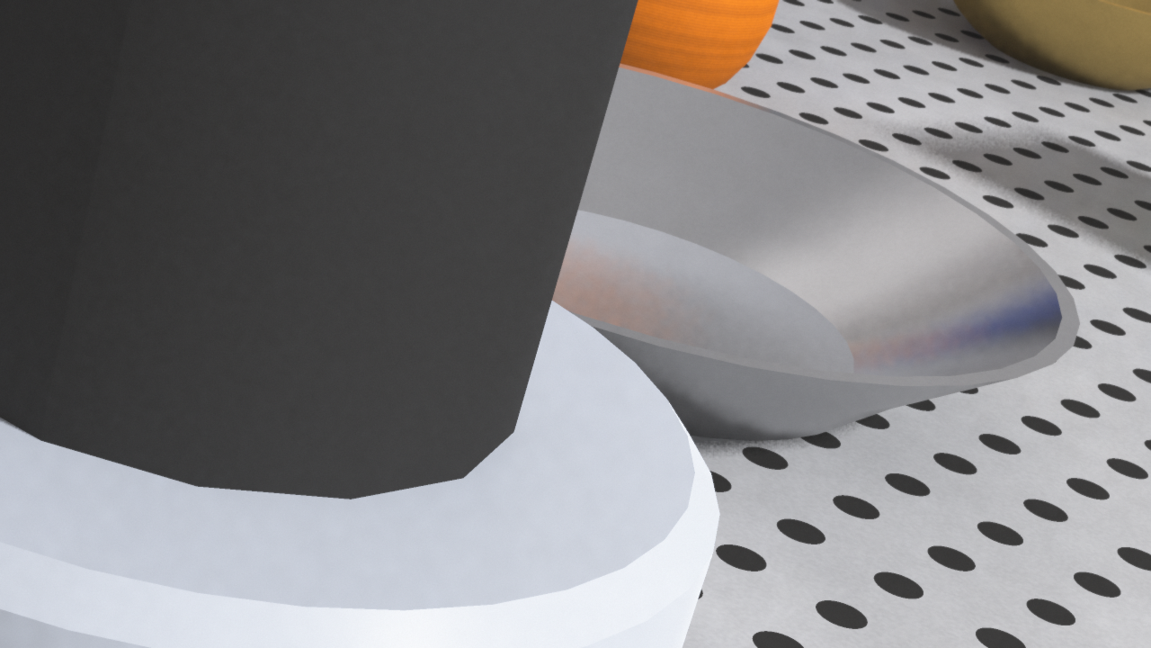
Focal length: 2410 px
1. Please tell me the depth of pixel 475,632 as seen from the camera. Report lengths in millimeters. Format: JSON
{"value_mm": 222}
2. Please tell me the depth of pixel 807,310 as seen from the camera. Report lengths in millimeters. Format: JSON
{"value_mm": 422}
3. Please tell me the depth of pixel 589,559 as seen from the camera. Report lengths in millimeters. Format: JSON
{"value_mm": 238}
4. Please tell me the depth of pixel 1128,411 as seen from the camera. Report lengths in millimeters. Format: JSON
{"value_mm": 431}
